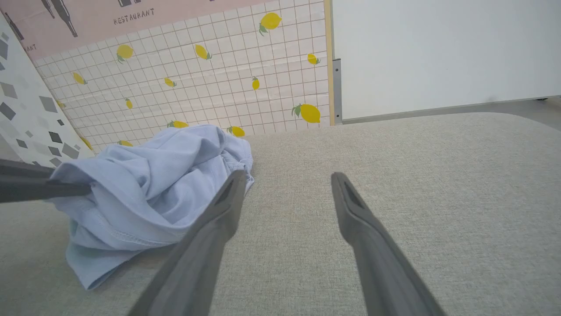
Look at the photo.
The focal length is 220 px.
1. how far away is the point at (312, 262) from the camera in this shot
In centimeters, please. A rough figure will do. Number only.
18
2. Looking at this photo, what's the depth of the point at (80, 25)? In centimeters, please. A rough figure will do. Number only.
72
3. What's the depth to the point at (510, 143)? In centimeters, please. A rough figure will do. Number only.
28
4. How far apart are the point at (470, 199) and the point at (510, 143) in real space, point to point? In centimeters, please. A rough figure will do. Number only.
15
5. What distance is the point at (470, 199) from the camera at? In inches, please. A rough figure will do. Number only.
8
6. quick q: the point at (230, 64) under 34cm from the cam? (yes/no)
No.
